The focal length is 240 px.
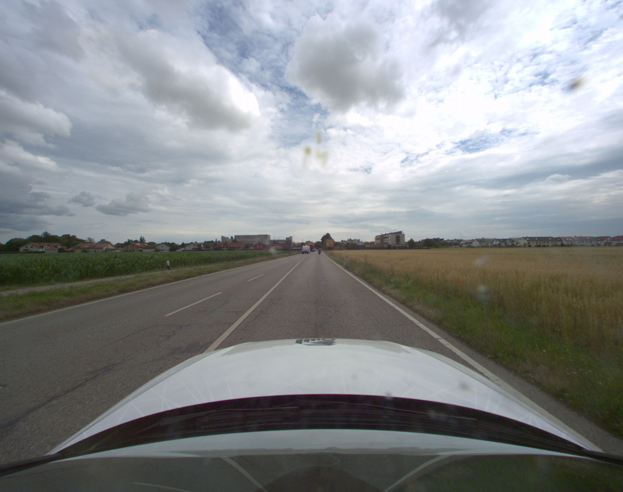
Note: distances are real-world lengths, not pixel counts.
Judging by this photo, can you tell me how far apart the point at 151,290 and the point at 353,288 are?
26.6ft

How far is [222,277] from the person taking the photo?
14.0 metres

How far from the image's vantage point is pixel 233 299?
291 inches

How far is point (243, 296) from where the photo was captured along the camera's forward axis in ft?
25.8

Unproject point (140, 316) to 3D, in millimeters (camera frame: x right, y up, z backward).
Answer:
(-4071, -1670, -5844)

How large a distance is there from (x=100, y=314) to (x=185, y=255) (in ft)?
79.7

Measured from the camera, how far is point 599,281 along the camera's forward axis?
4394 mm

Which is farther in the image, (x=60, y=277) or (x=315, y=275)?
(x=60, y=277)

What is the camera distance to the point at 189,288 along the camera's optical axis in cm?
1033

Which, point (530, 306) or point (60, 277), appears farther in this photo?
point (60, 277)

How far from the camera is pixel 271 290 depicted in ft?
29.4

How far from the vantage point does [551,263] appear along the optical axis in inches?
340

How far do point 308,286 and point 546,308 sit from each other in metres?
7.14

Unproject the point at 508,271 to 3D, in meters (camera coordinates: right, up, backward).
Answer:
(5.37, -0.69, -6.66)

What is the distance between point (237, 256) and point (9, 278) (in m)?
28.0

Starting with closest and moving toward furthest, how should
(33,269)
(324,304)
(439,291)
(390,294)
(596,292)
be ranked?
(596,292) → (324,304) → (439,291) → (390,294) → (33,269)

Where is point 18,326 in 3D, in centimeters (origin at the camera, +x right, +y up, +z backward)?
(-649, -176, -544)

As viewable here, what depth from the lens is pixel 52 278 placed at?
13774mm

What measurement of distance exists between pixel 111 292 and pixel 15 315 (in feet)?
9.55

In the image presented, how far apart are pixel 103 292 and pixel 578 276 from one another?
13.6m

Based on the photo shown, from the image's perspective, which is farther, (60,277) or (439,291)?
(60,277)

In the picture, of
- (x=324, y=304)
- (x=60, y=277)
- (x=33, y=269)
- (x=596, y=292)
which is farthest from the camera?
(x=60, y=277)

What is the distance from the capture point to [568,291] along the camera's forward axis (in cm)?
441
